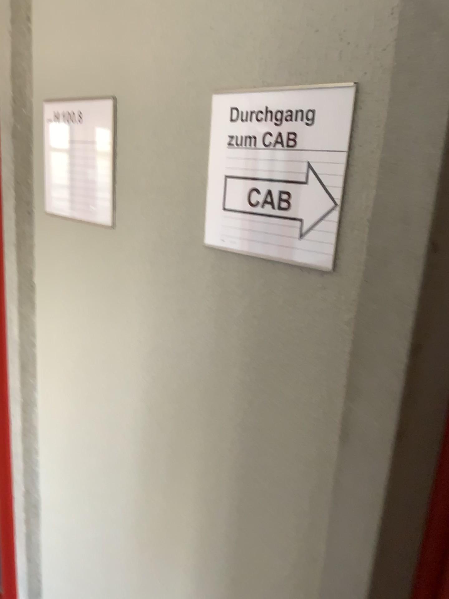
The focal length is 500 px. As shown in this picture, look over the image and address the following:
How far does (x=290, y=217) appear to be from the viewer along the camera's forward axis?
0.63 metres

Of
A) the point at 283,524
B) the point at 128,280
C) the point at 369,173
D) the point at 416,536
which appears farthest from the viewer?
the point at 128,280

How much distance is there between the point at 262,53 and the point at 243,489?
2.00ft

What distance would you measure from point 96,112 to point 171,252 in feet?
0.97

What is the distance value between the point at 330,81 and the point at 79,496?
3.12ft

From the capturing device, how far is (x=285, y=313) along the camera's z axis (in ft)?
2.18

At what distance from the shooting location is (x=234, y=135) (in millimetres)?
671

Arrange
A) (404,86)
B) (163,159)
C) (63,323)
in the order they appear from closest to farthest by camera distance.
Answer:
(404,86), (163,159), (63,323)

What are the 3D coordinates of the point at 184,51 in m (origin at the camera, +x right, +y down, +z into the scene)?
(-0.06, -0.34, 0.72)

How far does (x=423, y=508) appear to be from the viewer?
630mm

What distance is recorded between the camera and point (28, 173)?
3.32ft

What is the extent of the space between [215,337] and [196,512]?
0.31 meters

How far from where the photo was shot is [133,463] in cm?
94

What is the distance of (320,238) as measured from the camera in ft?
2.00

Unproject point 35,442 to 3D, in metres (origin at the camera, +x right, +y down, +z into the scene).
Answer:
(-0.44, 0.35, 1.17)

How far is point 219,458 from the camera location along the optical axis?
2.56ft

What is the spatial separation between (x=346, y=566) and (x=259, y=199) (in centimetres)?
47

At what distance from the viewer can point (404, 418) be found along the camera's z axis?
54 centimetres

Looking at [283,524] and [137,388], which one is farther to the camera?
[137,388]

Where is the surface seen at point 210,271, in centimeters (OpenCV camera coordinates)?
(-2, -3, 74)

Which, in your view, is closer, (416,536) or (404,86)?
(404,86)

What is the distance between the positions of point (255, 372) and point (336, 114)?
35 cm

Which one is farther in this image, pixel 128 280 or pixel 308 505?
pixel 128 280
